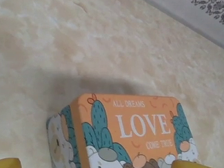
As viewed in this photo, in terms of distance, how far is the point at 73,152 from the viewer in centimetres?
26.8

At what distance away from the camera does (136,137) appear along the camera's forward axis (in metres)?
0.30

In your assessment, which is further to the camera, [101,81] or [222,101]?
[222,101]

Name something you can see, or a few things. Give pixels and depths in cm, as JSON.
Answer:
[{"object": "box", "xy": [119, 155], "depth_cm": 27.3}]

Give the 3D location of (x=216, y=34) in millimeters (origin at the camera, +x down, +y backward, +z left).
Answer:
(-140, -783, -296)

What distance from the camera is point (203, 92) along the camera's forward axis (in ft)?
1.94

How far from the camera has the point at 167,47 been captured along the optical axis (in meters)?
0.57

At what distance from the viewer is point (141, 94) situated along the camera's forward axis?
45.4 centimetres

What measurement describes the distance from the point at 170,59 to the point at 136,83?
0.14 meters

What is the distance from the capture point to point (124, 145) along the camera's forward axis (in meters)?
0.28

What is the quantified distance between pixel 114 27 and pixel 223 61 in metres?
0.38

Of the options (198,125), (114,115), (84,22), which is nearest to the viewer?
(114,115)

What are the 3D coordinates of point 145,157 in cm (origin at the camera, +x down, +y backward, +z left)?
(7.9, -29.6, -3.6)

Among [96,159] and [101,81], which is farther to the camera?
[101,81]

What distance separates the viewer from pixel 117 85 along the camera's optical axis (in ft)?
1.40

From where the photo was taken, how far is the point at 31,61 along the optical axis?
339 mm

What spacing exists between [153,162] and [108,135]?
6.4 cm

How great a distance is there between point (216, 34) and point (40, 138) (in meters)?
0.64
